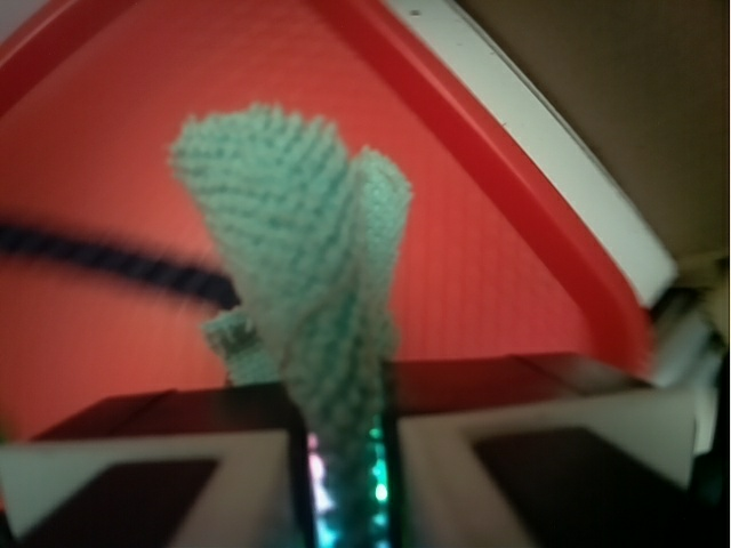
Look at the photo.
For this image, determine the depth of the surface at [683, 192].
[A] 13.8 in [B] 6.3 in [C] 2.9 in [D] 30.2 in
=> [B] 6.3 in
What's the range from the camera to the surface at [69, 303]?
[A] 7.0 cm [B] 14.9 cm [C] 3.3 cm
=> [B] 14.9 cm
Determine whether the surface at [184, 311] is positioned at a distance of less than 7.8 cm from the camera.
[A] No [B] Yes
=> [A] No
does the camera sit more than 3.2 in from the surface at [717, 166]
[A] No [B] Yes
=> [B] Yes
